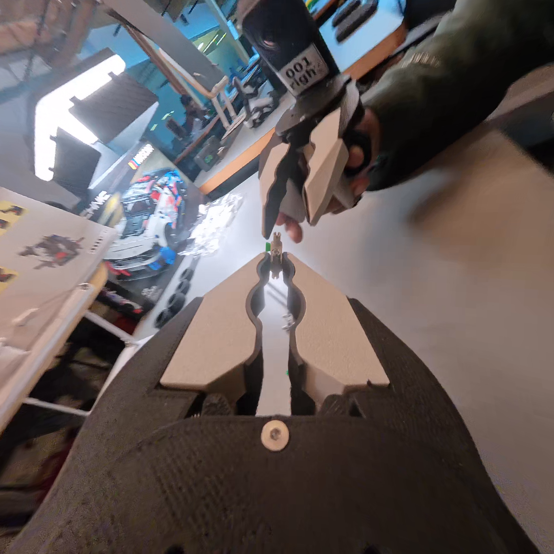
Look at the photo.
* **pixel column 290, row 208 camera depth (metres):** 0.217
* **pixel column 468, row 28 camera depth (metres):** 0.237
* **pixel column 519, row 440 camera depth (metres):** 0.129
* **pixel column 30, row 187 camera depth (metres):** 3.736
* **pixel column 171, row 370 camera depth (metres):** 0.068
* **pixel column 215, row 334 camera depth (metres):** 0.079
